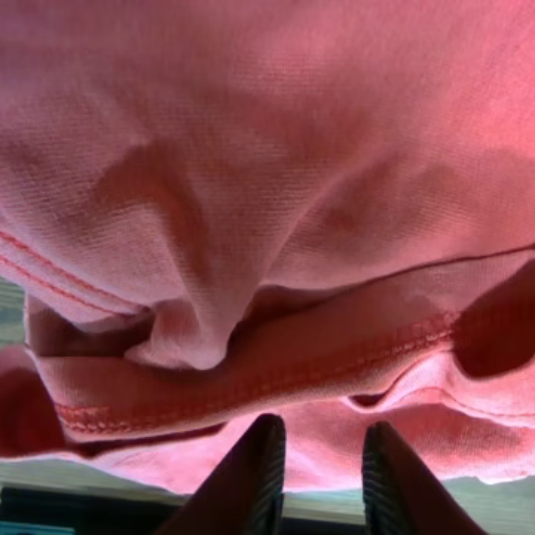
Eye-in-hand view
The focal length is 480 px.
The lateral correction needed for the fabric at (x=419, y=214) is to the right.
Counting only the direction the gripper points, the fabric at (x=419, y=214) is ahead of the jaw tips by 1 inch.
